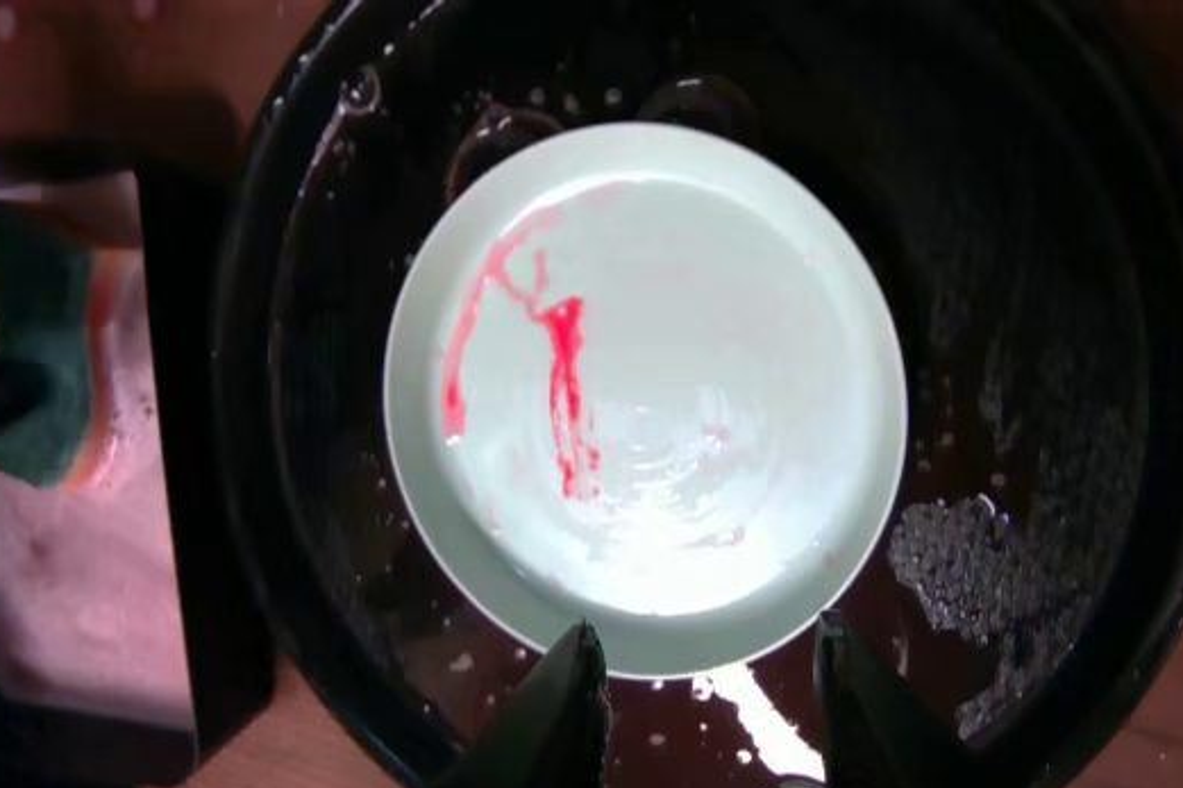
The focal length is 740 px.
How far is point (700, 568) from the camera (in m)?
0.26
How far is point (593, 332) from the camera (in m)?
0.26
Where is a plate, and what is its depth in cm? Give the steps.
Location: (645, 384)
Opposite edges: (451, 207), (838, 594)
Span in pixels = sqrt((838 - 451)**2 + (594 - 207)**2) = 547 px
True span ~ 18.4 cm
Distance = focal length * true span / span in pixels = 740 * 18.4 / 547 = 24.9 cm
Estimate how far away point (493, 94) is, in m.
0.27
